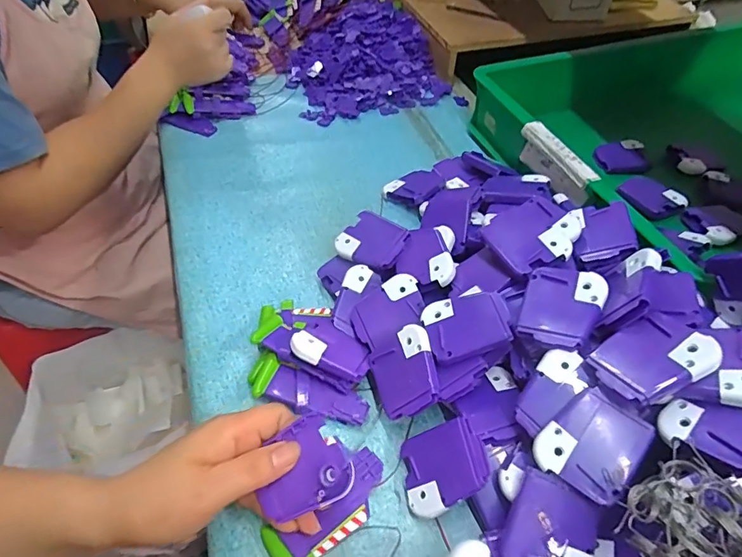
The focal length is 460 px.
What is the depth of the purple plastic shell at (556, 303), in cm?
32.6
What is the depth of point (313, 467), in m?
0.29
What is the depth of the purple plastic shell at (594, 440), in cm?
28.4
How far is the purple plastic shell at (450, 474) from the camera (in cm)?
31.5
